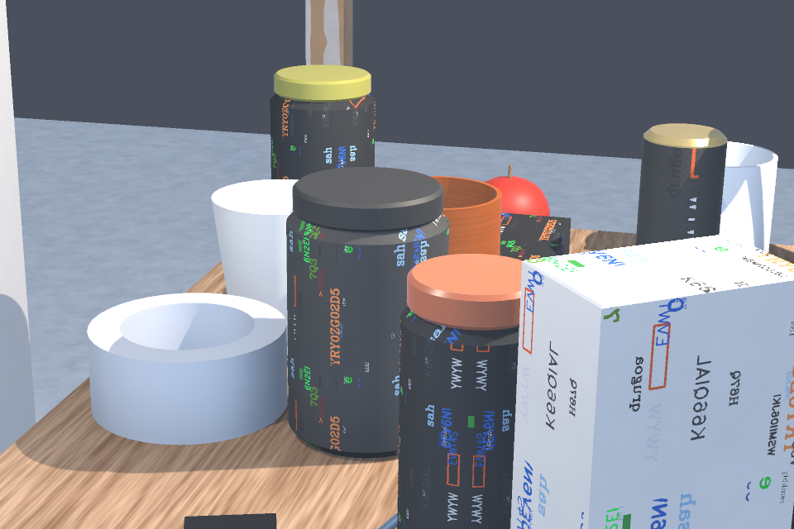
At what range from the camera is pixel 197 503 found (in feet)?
2.305

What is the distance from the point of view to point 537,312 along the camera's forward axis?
51.9 cm

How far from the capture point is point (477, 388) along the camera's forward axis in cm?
57.2

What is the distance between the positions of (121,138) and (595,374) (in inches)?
204.92

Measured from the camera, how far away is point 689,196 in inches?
35.19

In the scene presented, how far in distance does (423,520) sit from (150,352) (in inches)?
8.92

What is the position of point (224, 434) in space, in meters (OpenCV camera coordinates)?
(-0.094, 0.092, 0.771)

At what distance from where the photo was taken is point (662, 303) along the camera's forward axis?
488 mm

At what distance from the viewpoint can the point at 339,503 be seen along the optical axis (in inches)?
27.74

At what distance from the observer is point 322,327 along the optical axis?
28.77 inches

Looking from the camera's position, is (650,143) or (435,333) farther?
(650,143)

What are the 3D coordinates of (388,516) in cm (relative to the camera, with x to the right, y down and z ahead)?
(-0.4, 12.3, 69.3)

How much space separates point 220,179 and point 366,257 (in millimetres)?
4297

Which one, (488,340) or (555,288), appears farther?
(488,340)

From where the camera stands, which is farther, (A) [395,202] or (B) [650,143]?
(B) [650,143]

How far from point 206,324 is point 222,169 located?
4.305 meters

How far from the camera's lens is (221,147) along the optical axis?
541.5cm

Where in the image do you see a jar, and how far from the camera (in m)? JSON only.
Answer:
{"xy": [354, 300], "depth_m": 0.720}
